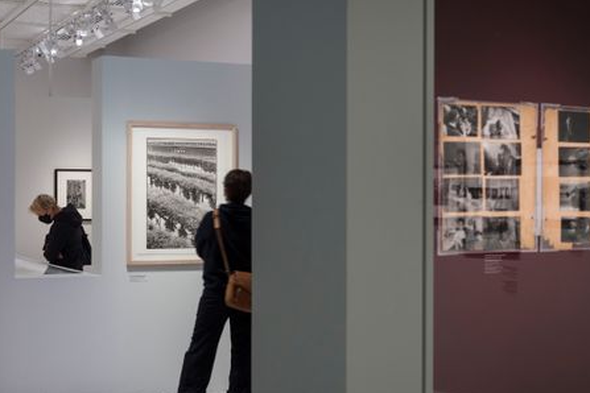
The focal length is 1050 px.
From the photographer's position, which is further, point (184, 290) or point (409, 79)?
point (184, 290)

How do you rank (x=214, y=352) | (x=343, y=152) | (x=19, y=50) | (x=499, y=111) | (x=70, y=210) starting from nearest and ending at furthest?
(x=343, y=152) → (x=499, y=111) → (x=214, y=352) → (x=70, y=210) → (x=19, y=50)

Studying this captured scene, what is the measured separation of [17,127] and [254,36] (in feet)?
42.1

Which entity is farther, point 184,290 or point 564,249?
point 184,290

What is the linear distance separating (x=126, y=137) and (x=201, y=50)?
19.5 ft

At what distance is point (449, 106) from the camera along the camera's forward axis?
3.42 meters

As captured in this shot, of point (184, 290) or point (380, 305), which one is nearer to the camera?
point (380, 305)

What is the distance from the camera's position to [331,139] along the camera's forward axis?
119 inches

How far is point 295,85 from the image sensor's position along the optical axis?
323cm

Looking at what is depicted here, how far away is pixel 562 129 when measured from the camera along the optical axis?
3.76 meters

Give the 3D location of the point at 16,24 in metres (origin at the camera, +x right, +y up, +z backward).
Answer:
(-4.31, 2.66, -16.30)

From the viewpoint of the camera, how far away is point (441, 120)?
3386 millimetres

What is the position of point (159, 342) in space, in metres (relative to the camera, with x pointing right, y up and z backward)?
(-1.16, -1.25, -8.97)

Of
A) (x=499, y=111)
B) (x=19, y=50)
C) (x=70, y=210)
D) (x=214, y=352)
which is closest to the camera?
(x=499, y=111)

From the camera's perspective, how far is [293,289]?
3.23 m

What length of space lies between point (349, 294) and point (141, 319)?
6197mm

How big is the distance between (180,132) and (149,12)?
6.12m

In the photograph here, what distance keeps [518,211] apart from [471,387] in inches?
24.2

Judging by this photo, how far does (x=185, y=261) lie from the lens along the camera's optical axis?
907cm

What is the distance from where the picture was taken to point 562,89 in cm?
380

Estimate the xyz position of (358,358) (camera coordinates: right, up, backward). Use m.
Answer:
(0.18, -0.46, -2.98)

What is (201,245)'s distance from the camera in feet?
25.2

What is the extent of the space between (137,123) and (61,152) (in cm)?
725
